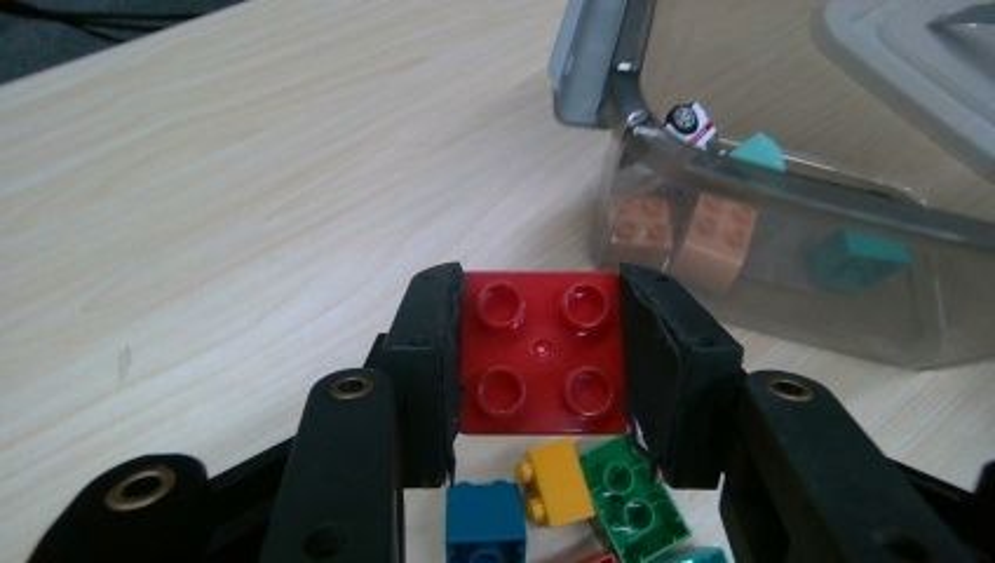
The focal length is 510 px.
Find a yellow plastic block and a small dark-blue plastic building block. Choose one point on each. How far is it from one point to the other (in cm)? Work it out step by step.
Yellow plastic block: pixel (550, 475), depth ≈ 20.7 cm
Small dark-blue plastic building block: pixel (484, 512), depth ≈ 20.8 cm
Gap in the image plane ≈ 3.1 cm
Depth gap = 20.8 − 20.7 = 0.1 cm
Total distance = √(gap in the image plane² + depth gap²) = √(3.1² + 0.1²) = 3.1 cm
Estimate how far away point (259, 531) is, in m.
0.063
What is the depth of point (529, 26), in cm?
36.4
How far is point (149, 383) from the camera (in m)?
0.245
